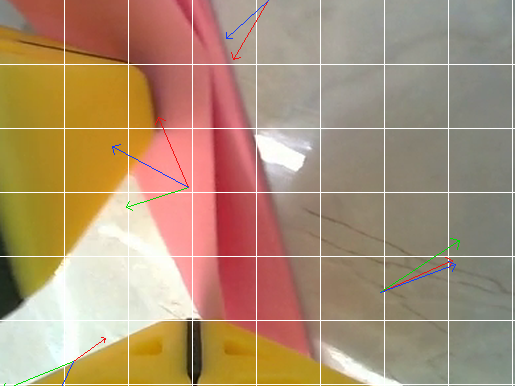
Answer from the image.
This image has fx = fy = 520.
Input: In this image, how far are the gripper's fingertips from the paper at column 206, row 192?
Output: Straight-line range from the fingertips to the paper at column 206, row 192: 2.8 centimeters.
